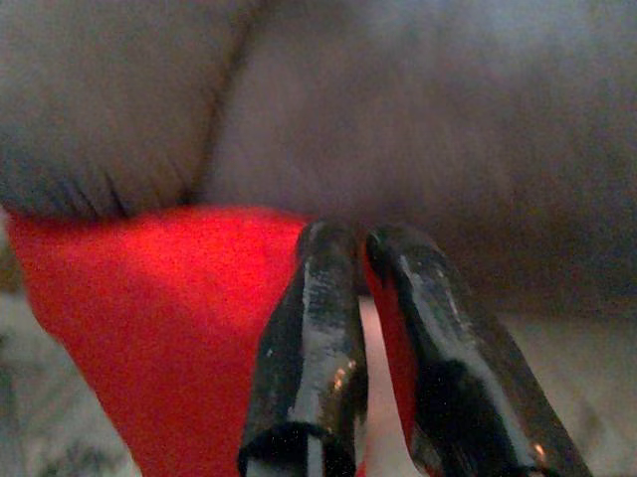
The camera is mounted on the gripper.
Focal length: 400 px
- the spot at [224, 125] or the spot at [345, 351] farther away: The spot at [224, 125].
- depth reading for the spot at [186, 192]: 39.1 centimeters.
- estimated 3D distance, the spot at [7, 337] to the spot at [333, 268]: 126.6 centimeters.
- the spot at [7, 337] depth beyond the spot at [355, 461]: 96.6 centimeters.
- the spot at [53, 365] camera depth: 93.9 centimeters.
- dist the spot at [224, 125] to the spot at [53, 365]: 84.2 centimeters.
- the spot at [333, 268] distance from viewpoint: 7.1 centimeters.
